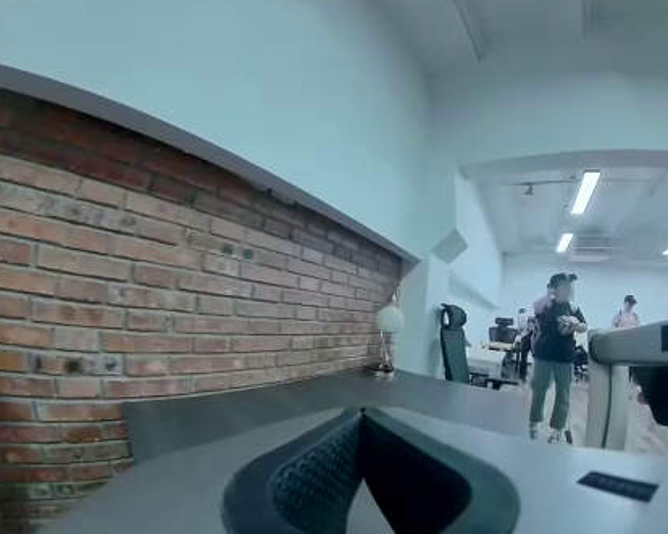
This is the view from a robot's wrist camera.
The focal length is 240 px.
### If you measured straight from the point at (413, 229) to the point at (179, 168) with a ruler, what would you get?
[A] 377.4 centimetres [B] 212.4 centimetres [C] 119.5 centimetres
C

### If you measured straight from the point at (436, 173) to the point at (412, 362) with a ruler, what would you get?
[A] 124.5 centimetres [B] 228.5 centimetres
A

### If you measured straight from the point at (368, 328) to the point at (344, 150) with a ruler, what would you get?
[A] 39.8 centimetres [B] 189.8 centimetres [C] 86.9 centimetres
C

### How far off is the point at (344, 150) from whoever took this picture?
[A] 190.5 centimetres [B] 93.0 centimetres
B

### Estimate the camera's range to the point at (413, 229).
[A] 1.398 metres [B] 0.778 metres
A

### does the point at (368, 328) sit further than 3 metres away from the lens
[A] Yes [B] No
B

